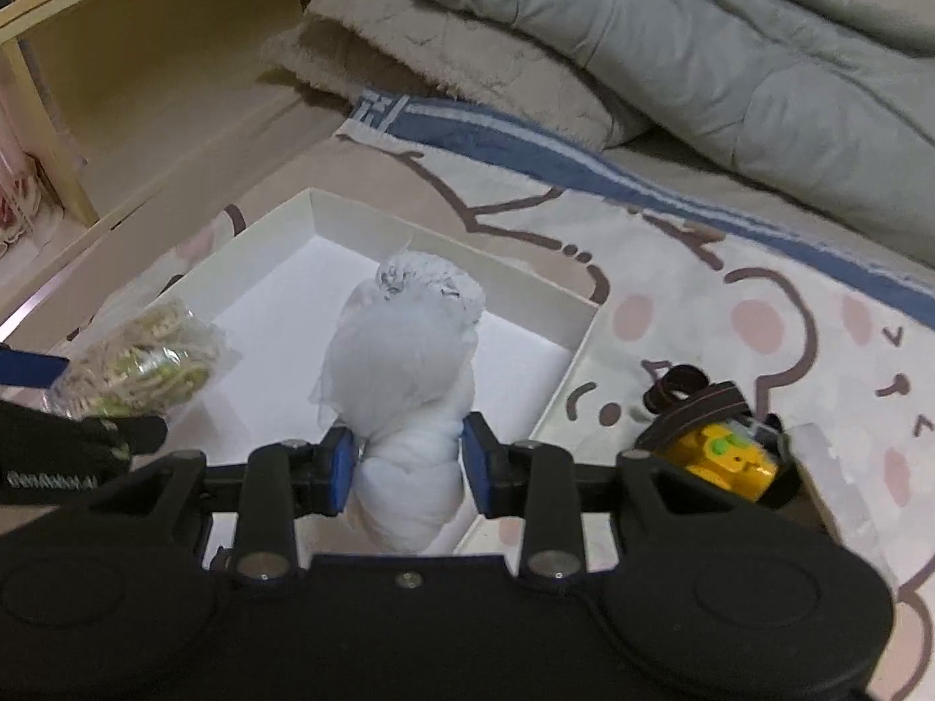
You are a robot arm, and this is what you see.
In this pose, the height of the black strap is 5.4 centimetres.
